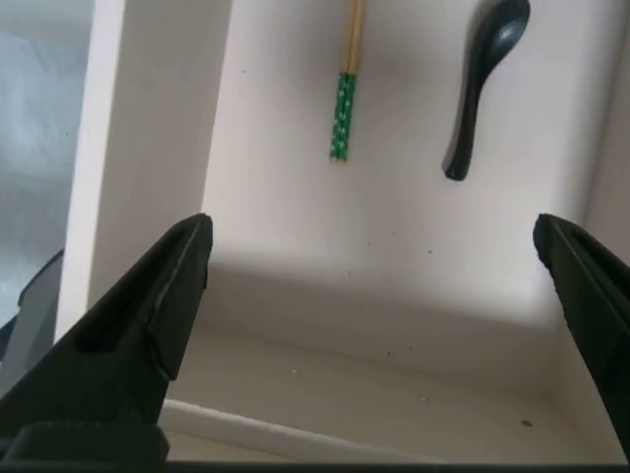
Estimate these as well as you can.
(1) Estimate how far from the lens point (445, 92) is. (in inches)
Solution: 14.2 in
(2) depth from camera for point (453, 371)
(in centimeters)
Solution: 36.9 cm
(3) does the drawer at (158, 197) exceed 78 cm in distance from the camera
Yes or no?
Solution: no
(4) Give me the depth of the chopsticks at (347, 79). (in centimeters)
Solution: 36.7 cm
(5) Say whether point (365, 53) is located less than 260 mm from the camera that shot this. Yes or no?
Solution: no
